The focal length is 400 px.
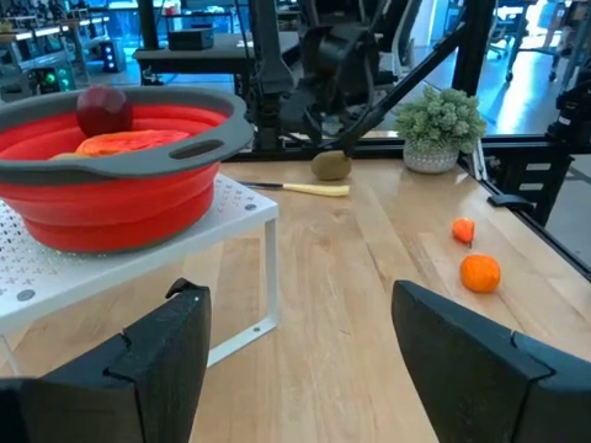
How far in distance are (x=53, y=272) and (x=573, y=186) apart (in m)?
3.148

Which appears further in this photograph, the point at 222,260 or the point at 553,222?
the point at 553,222

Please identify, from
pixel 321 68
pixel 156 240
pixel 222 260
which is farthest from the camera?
pixel 321 68

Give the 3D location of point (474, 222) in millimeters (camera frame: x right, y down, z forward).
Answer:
(253, 1, 586)

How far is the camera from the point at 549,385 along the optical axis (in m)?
0.059

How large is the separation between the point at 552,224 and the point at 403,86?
1.964 meters

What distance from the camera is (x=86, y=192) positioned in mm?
204

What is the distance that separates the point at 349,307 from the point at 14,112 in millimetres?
354

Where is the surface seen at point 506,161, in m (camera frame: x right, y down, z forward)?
(0.416, -0.118, 0.822)

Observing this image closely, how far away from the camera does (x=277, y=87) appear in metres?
0.721

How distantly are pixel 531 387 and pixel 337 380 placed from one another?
0.302m

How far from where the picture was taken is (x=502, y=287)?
0.458 m

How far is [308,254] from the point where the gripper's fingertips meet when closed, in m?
0.398

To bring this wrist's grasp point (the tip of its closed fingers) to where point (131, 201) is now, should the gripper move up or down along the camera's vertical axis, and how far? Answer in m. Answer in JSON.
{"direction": "up", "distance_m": 0.032}

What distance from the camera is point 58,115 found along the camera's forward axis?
329 millimetres

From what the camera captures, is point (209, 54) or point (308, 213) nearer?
point (308, 213)

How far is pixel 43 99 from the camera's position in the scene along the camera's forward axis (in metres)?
0.322

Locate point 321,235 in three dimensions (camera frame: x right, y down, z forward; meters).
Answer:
(0.035, 0.019, 0.546)

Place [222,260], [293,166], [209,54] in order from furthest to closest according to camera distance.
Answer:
[209,54] → [293,166] → [222,260]

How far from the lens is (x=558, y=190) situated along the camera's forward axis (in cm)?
84.5

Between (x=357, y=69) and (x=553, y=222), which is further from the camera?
(x=553, y=222)

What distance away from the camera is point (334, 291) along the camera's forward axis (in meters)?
0.447

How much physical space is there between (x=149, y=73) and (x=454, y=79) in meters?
0.903

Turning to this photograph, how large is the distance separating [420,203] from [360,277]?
223 millimetres

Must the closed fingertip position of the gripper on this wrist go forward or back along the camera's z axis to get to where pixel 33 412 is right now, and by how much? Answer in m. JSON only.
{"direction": "back", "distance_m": 0.074}

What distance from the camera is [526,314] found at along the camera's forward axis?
1.380ft

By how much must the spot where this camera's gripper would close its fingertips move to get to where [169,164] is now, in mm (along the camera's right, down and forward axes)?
(-63, -48, 83)
